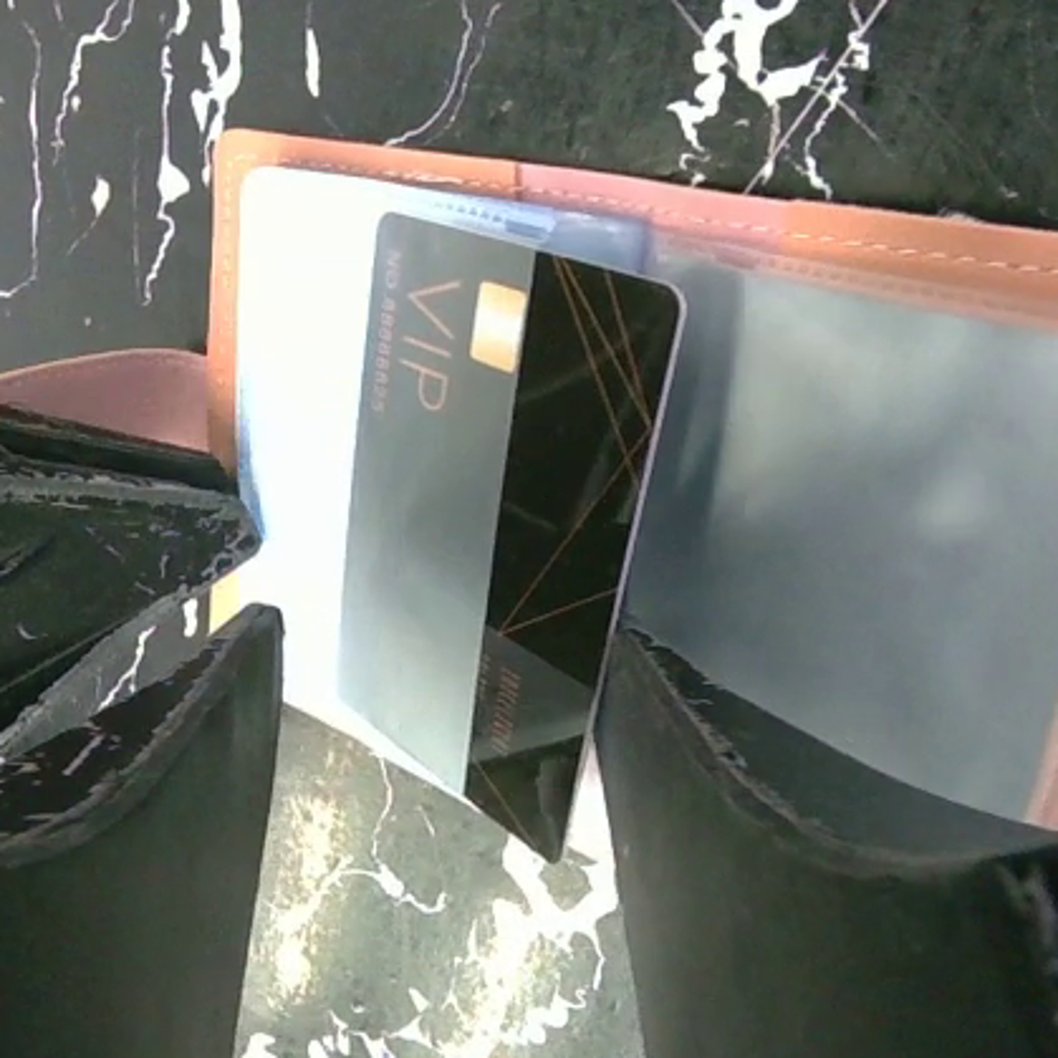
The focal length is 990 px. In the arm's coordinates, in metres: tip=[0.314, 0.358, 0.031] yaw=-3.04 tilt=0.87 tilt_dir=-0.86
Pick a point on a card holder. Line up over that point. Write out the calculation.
Card holder: at (897, 501)
Going straight down, the gripper lands at: (451, 634)
Offset right in the picture ≈ 0.060 m
Offset up in the picture ≈ 0.024 m
Picture right, in the arm's axes = (cos(yaw), sin(yaw)) = (cos(-3.04), sin(-3.04)) = (-0.995, -0.101)
Picture up, in the arm's axes = (-sin(yaw), cos(yaw)) = (0.101, -0.995)
Move = offset right × picture right + offset up × picture up = 0.060 × (-0.995, -0.101) + 0.024 × (0.101, -0.995) = (-0.057, -0.030) m
Goal = tip + move = (0.314, 0.358) + (-0.057, -0.030) = (0.257, 0.328) m
Length of the move = √((-0.057)² + (-0.030)²) = 0.064 m
Lined up already (within 0.02 m)? 0.064 ≥ 0.02, so no
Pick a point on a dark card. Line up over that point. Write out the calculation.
Dark card: at (506, 475)
Going straight down, the gripper lands at: (451, 634)
Offset right in the picture ≈ 0.012 m
Offset up in the picture ≈ 0.026 m
Picture right, in the arm's axes = (cos(yaw), sin(yaw)) = (cos(-3.04), sin(-3.04)) = (-0.995, -0.101)
Picture up, in the arm's axes = (-sin(yaw), cos(yaw)) = (0.101, -0.995)
Move = offset right × picture right + offset up × picture up = 0.012 × (-0.995, -0.101) + 0.026 × (0.101, -0.995) = (-0.009, -0.027) m
Goal = tip + move = (0.314, 0.358) + (-0.009, -0.027) = (0.305, 0.331) m
Length of the move = √((-0.009)² + (-0.027)²) = 0.028 m
Lined up already (within 0.02 m)? 0.028 ≥ 0.02, so no
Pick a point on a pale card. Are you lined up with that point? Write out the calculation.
Pale card: at (296, 374)
Going straight down, the gripper lands at: (451, 634)
Offset right in the picture ≈ -0.031 m
Offset up in the picture ≈ 0.038 m
Picture right, in the arm's axes = (cos(yaw), sin(yaw)) = (cos(-3.04), sin(-3.04)) = (-0.995, -0.101)
Picture up, in the arm's axes = (-sin(yaw), cos(yaw)) = (0.101, -0.995)
Move = offset right × picture right + offset up × picture up = -0.031 × (-0.995, -0.101) + 0.038 × (0.101, -0.995) = (0.035, -0.035) m
Goal = tip + move = (0.314, 0.358) + (0.035, -0.035) = (0.349, 0.323) m
Length of the move = √(0.035² + (-0.035)²) = 0.049 m
Lined up (within 0.02 m)? 0.049 ≥ 0.02, so no
